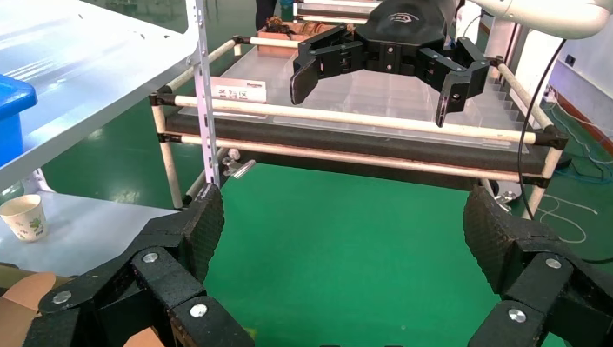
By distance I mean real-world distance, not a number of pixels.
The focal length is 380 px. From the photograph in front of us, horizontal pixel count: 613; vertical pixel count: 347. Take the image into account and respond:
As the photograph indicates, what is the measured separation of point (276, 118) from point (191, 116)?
35.0cm

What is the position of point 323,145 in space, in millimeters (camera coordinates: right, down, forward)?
(57, -88, 1207)

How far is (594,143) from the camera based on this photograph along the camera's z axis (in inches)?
122.19

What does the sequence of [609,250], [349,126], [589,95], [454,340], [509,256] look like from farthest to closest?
[589,95]
[609,250]
[349,126]
[454,340]
[509,256]

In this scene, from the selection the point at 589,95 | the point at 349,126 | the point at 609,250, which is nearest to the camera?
the point at 349,126

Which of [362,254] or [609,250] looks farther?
[609,250]

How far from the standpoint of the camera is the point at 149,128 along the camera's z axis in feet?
9.946

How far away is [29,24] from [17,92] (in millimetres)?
431

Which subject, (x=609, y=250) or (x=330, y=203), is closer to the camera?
(x=330, y=203)

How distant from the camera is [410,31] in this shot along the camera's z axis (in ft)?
1.169

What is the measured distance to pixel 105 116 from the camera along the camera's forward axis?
0.519 m

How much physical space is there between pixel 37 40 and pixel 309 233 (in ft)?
1.896

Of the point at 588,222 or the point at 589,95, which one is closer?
the point at 588,222

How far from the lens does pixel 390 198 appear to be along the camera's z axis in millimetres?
825

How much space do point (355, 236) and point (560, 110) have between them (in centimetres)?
398.1

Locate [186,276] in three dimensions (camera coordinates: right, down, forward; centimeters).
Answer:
(-3.1, 2.7, 10.0)

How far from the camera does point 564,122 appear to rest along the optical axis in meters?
3.473

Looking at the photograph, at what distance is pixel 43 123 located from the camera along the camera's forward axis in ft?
1.566

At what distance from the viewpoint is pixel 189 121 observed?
1412mm

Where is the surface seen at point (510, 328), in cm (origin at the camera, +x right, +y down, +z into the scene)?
(4.4, 3.4, 7.9)

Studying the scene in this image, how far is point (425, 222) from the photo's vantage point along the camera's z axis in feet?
2.496

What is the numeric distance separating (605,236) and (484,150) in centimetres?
171.9

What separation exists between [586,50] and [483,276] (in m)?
3.920
